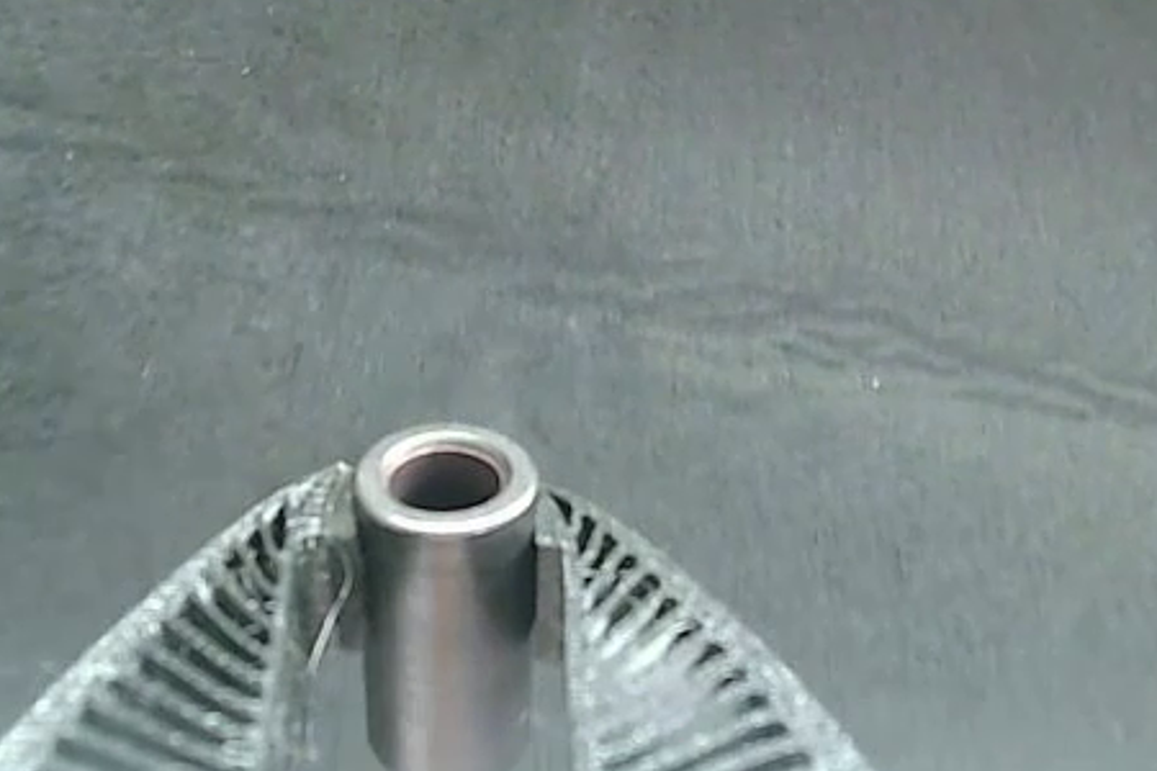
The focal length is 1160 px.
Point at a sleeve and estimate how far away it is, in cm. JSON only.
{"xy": [443, 602], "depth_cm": 12.0}
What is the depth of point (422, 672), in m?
0.126
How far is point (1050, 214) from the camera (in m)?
0.339
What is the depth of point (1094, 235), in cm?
34.2
